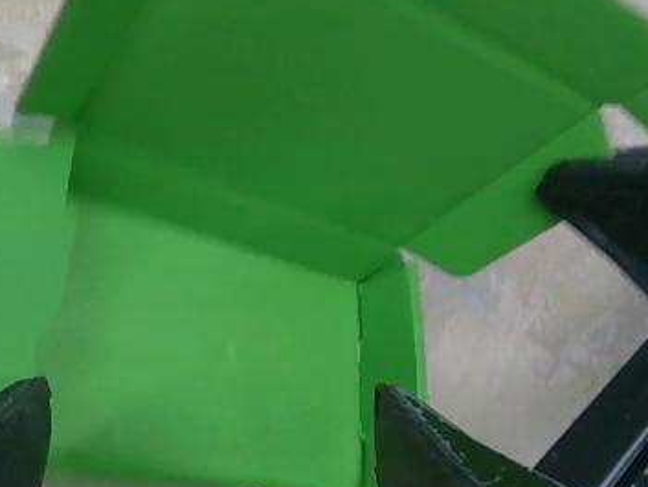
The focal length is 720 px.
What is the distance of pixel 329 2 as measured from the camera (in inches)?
6.80

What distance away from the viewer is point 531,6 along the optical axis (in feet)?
0.55

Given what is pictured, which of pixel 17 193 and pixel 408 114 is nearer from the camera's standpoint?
pixel 17 193

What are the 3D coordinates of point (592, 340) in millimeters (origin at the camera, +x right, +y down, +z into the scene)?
(137, 51, 383)

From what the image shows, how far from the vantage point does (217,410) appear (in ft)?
0.69

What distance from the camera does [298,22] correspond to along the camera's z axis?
0.18 m

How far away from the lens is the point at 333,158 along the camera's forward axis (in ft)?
0.70

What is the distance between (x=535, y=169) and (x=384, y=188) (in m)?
0.04

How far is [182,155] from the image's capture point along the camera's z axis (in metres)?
0.21

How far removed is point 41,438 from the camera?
134mm

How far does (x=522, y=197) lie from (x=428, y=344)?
0.13 metres

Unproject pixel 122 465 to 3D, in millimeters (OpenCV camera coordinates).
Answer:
(-55, 61, 188)

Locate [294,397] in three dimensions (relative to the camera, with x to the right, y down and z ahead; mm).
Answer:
(-10, 50, 231)

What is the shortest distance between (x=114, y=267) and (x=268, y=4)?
0.285 feet

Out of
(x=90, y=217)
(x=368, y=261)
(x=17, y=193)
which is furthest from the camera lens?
(x=368, y=261)

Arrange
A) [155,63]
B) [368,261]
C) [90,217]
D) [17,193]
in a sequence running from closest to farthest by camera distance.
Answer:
[17,193] < [155,63] < [90,217] < [368,261]

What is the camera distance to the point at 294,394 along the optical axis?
0.760ft

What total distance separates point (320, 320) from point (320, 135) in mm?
70

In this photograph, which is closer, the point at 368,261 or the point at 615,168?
the point at 615,168

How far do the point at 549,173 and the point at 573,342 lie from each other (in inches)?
7.59

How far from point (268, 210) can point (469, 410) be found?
15.6 cm

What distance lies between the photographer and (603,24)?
0.17 meters

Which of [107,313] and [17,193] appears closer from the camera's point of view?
[17,193]
